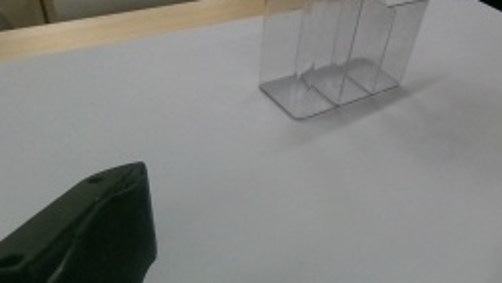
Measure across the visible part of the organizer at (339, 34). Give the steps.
Physical size ≈ 13.1 cm
Edges: (261, 37), (415, 37)
Apparent size = 415 - 261 = 154 px
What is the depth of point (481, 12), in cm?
58.8
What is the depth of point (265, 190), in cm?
27.8
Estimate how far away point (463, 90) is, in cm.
41.9
